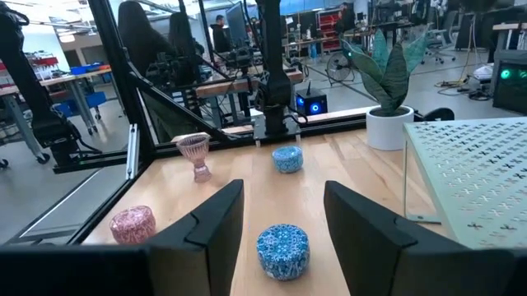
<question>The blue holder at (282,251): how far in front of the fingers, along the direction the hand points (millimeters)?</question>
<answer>142</answer>
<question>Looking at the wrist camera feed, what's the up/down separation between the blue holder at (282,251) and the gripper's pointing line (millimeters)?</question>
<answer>down by 159</answer>
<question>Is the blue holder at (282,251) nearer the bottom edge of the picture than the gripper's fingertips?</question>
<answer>yes</answer>
